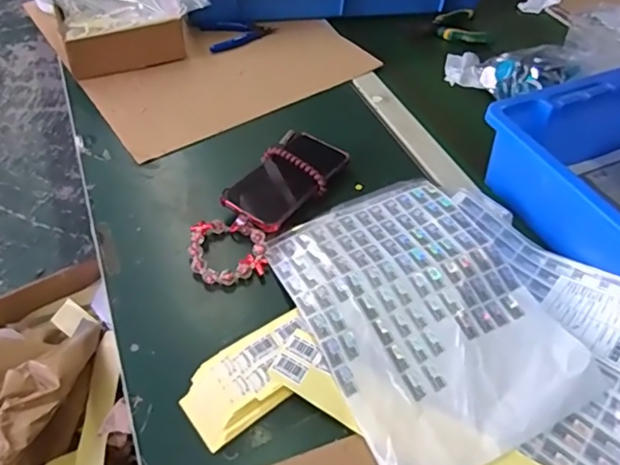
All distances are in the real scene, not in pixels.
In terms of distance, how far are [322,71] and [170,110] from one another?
24.2 centimetres

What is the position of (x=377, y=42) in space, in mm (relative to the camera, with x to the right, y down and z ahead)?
(119, -338, 977)

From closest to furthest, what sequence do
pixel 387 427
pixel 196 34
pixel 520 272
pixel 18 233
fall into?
1. pixel 387 427
2. pixel 520 272
3. pixel 196 34
4. pixel 18 233

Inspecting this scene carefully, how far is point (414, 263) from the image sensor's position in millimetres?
579

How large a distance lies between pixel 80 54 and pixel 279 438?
24.23 inches

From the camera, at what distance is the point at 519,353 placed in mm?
535

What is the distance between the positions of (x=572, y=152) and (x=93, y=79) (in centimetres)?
68.4

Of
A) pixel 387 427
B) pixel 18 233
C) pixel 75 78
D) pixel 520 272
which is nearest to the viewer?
pixel 387 427

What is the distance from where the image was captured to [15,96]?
2.054m

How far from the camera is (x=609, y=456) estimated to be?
19.33 inches

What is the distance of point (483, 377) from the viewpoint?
52.1cm

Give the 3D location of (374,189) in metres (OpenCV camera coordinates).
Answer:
(0.078, -0.053, 0.686)

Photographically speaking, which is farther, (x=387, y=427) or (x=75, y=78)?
(x=75, y=78)

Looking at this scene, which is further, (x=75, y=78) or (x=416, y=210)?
(x=75, y=78)

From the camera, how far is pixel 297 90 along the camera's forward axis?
820 mm

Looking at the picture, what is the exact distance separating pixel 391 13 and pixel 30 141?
1442 millimetres

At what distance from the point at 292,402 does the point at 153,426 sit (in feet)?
0.395

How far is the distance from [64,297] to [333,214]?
75.0cm

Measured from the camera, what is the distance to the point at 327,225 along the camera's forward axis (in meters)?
0.630

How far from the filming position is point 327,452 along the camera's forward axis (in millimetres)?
481

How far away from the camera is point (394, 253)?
0.594 metres

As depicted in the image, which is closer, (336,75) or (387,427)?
(387,427)

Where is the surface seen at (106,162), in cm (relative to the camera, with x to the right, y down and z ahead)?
(-26.2, -8.9, 70.2)
